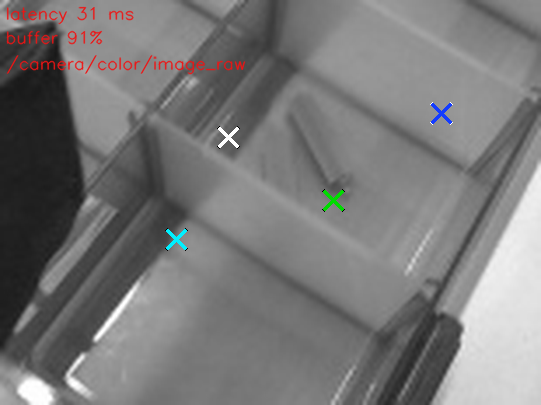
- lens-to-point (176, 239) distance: 17.9 cm.
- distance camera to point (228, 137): 18.8 cm.
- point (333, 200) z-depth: 18.4 cm.
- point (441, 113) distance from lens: 17.5 cm.
